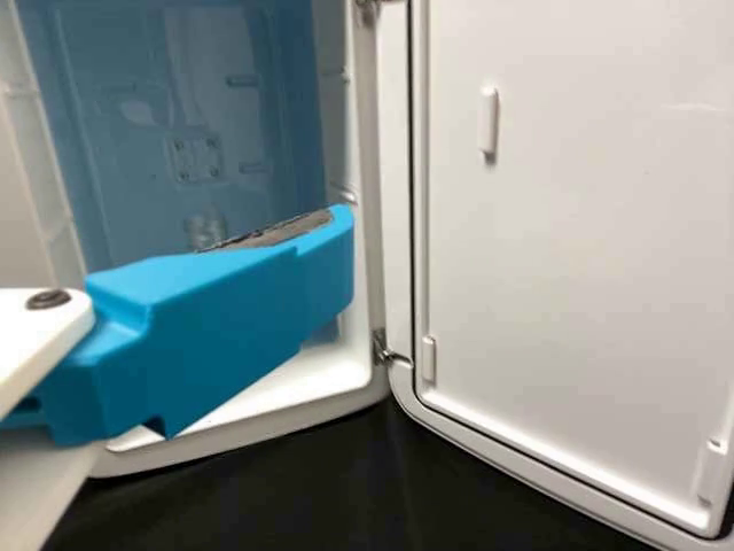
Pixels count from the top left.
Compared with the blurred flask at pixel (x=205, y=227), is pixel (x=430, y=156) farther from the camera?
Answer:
No
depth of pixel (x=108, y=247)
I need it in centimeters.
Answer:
50.3
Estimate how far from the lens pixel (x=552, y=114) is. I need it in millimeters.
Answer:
268
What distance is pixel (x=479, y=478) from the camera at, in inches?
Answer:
14.1
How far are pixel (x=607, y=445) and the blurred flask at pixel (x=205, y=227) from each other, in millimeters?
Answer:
333
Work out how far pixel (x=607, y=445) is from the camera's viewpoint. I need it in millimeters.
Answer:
298
